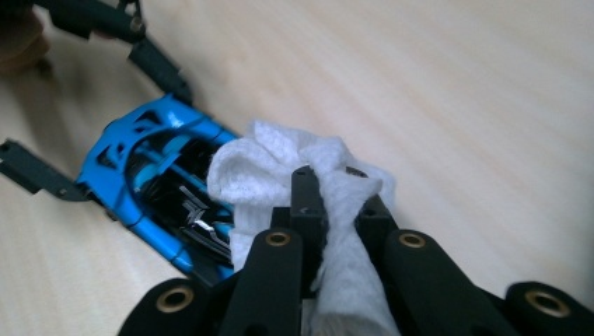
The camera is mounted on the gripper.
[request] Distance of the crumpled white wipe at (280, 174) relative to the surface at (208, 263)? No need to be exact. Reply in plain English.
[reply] As the crow flies, the surface at (208, 263) to the crumpled white wipe at (280, 174) is 2 inches.
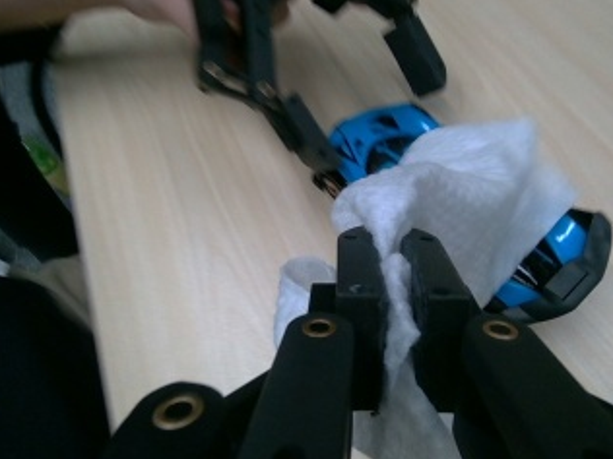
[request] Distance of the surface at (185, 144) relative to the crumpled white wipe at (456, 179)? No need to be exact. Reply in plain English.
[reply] As the crow flies, the crumpled white wipe at (456, 179) to the surface at (185, 144) is 7 inches.
